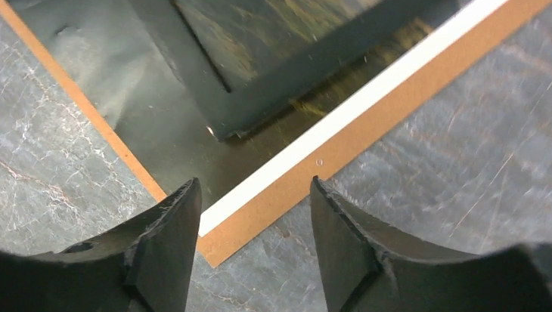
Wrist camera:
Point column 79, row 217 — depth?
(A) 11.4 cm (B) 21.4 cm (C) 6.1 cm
B
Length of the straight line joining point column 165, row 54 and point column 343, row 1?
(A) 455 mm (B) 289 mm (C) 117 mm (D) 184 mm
C
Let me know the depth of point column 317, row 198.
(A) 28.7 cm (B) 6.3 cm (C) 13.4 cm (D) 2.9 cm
C
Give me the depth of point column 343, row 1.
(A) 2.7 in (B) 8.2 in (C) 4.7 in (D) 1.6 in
B
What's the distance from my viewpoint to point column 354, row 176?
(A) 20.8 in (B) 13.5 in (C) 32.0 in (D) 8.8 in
D
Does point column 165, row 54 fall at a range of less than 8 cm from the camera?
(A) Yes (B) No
B
